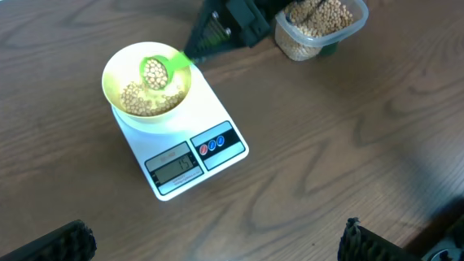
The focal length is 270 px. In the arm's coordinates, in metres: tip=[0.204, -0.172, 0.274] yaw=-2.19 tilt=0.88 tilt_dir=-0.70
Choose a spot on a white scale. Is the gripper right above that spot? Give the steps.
White scale: pixel (187, 147)
Going straight down, the gripper lands at: (197, 256)
Gap right in the image ≈ -0.021 m
Gap up in the image ≈ 0.146 m
Image right, in the arm's axes = (cos(yaw), sin(yaw)) = (cos(-2.19), sin(-2.19)) = (-0.580, -0.814)
Image up, in the arm's axes = (-sin(yaw), cos(yaw)) = (0.814, -0.580)
Move = gap right × image right + gap up × image up = -0.021 × (-0.580, -0.814) + 0.146 × (0.814, -0.580) = (0.131, -0.068) m
Goal = tip + move = (0.204, -0.172) + (0.131, -0.068) = (0.335, -0.240) m
Length of the move = √(0.131² + (-0.068)²) = 0.148 m
Lined up (within 0.02 m)? 0.148 ≥ 0.02, so no
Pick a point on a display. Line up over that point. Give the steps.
Display: pixel (180, 165)
Going straight down, the gripper lands at: (197, 256)
Gap right in the image ≈ -0.030 m
Gap up in the image ≈ 0.119 m
Image right, in the arm's axes = (cos(yaw), sin(yaw)) = (cos(-2.19), sin(-2.19)) = (-0.580, -0.814)
Image up, in the arm's axes = (-sin(yaw), cos(yaw)) = (0.814, -0.580)
Move = gap right × image right + gap up × image up = -0.030 × (-0.580, -0.814) + 0.119 × (0.814, -0.580) = (0.114, -0.045) m
Goal = tip + move = (0.204, -0.172) + (0.114, -0.045) = (0.318, -0.217) m
Length of the move = √(0.114² + (-0.045)²) = 0.123 m
Lined up to begin with (within 0.02 m)? 0.123 ≥ 0.02, so no
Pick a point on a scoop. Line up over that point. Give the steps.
Scoop: pixel (165, 61)
Going straight down, the gripper lands at: (197, 256)
Gap right in the image ≈ -0.055 m
Gap up in the image ≈ 0.242 m
Image right, in the arm's axes = (cos(yaw), sin(yaw)) = (cos(-2.19), sin(-2.19)) = (-0.580, -0.814)
Image up, in the arm's axes = (-sin(yaw), cos(yaw)) = (0.814, -0.580)
Move = gap right × image right + gap up × image up = -0.055 × (-0.580, -0.814) + 0.242 × (0.814, -0.580) = (0.229, -0.096) m
Goal = tip + move = (0.204, -0.172) + (0.229, -0.096) = (0.433, -0.268) m
Length of the move = √(0.229² + (-0.096)²) = 0.248 m
Lined up to begin with (within 0.02 m)? 0.248 ≥ 0.02, so no
